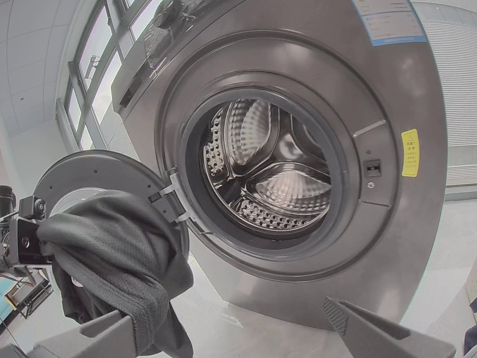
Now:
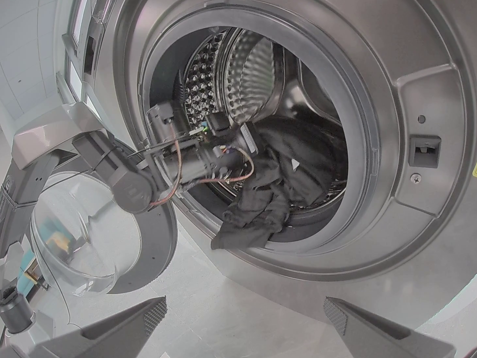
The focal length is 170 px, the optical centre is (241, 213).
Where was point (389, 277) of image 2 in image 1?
[371, 260]
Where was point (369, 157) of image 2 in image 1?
[341, 176]
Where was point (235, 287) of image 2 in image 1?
[235, 310]
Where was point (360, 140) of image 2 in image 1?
[336, 167]
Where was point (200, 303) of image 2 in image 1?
[201, 329]
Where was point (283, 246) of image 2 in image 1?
[288, 251]
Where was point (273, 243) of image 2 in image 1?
[279, 251]
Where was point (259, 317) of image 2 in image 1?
[262, 335]
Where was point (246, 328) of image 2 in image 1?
[251, 347]
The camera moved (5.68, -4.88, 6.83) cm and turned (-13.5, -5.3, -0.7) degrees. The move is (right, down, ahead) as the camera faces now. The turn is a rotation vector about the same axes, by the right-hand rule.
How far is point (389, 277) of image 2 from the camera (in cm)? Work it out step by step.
In image 1: (371, 260)
Lens distortion: too large to triangulate
Depth by eye ≈ 15.2 cm
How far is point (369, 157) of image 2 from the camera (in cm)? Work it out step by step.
In image 1: (341, 176)
Lens distortion: too large to triangulate
Depth by eye ≈ 10.2 cm
